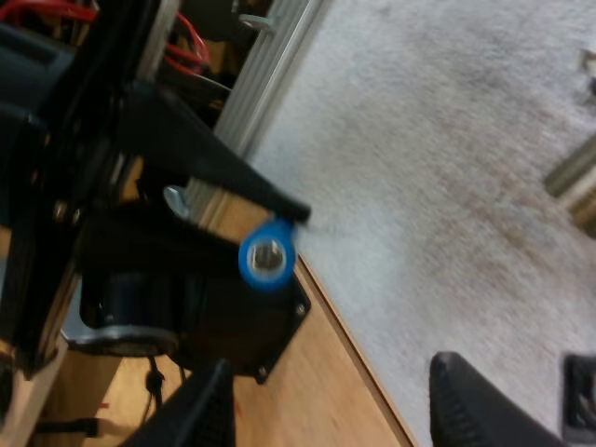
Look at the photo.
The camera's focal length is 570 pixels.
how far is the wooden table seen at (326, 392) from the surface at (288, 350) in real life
About 2.5 in
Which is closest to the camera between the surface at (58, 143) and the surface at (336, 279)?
The surface at (58, 143)
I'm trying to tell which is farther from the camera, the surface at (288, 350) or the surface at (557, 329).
The surface at (288, 350)
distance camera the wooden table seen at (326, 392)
About 16.2 in
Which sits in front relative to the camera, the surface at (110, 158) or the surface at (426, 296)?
The surface at (110, 158)
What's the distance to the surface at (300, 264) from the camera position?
About 18.9 in
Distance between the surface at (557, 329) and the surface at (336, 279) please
About 7.1 in
